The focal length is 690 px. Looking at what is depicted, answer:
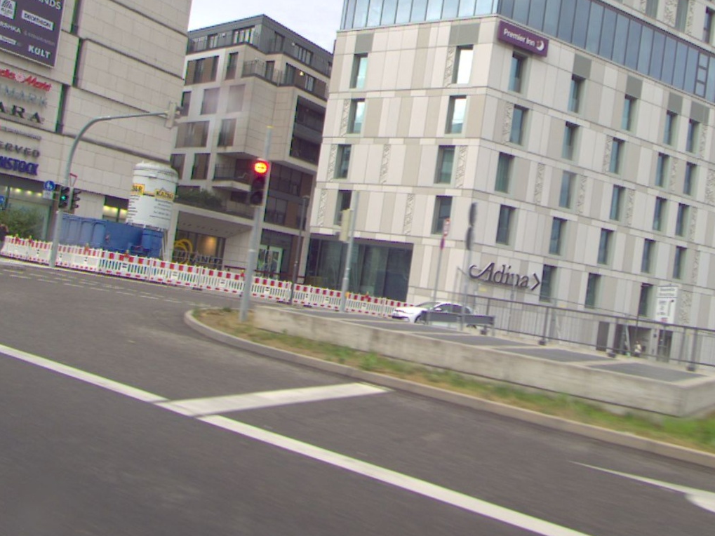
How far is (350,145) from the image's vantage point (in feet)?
148

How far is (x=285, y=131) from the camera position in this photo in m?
62.8

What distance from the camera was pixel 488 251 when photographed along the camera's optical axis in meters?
39.5

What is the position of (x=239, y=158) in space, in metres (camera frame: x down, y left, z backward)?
(-9.62, 10.51, -65.00)

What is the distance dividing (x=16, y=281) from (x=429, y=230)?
2542cm

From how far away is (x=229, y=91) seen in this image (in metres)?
64.2

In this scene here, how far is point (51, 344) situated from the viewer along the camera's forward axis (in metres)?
9.41

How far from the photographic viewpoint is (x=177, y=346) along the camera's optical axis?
34.1 ft

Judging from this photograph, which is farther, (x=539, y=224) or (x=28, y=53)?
(x=28, y=53)

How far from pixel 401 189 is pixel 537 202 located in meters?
8.26

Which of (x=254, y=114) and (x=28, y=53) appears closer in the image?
(x=28, y=53)

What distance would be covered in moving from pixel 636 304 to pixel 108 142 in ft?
125

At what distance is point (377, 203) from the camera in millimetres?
43086

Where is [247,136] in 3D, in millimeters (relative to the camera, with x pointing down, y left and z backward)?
(-10959, 9308, -61580)

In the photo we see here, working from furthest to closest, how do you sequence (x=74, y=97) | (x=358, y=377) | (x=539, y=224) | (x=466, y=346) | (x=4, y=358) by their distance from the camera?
(x=74, y=97) → (x=539, y=224) → (x=466, y=346) → (x=358, y=377) → (x=4, y=358)

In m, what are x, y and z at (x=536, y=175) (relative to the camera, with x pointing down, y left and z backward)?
(-5.36, -10.78, -40.66)

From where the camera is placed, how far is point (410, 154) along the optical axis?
41878 mm

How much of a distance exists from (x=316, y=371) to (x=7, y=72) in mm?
43100

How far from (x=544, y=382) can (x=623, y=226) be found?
123ft

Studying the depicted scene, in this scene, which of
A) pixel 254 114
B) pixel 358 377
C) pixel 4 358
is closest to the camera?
pixel 4 358

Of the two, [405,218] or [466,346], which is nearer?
[466,346]

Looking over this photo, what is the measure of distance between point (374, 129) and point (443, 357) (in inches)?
1365

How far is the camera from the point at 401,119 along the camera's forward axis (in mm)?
42601
